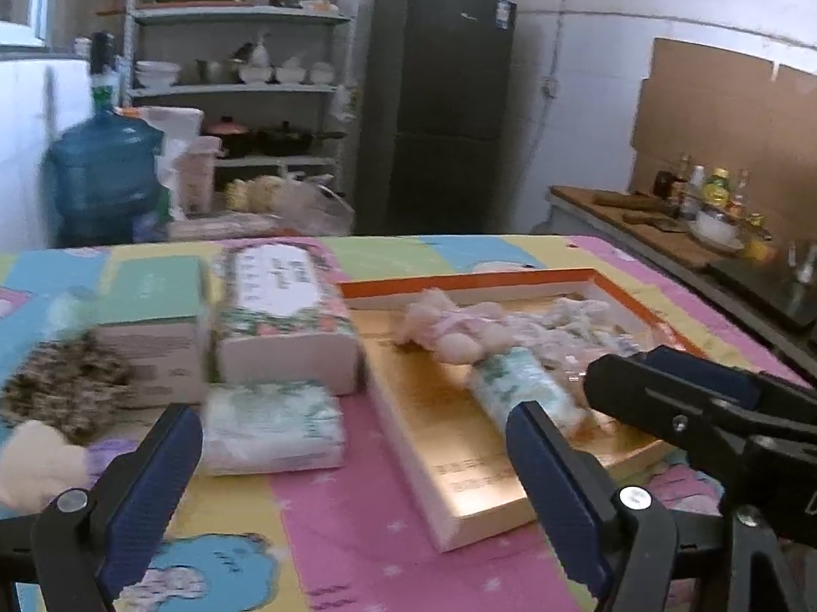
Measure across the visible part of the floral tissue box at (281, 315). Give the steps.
Real size ≈ 8.3 cm
Edges: (220, 309), (352, 323)
Apparent size = √((352 - 220)² + (323 - 309)²) = 133 px
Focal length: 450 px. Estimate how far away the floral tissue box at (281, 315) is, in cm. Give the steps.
Depth = focal length × real size / apparent size = 450 × 8.3 / 133 = 28.1 cm
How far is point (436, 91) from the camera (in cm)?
180.2
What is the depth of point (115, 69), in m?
0.794
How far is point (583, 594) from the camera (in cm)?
16.0
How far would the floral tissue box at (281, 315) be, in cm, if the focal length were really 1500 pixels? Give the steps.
Depth = focal length × real size / apparent size = 1500 × 8.3 / 133 = 93.6 cm
